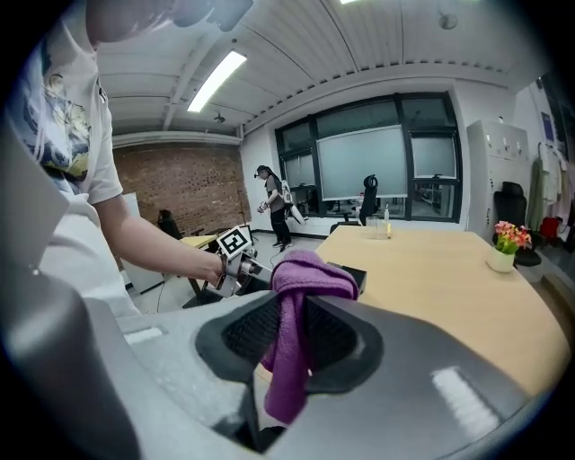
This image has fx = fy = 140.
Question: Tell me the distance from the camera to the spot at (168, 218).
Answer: Roughly 1.45 m.

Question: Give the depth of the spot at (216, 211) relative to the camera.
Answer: Roughly 2.78 m.

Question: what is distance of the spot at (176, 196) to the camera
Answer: Roughly 2.09 m.

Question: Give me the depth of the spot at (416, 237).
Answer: Roughly 0.60 m.

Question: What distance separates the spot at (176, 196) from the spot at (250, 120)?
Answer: Roughly 2.22 m.

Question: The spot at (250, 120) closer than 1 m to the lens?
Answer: No.

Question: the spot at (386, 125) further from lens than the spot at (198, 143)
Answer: No.

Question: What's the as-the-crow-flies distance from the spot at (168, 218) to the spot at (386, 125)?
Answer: Roughly 3.56 m.

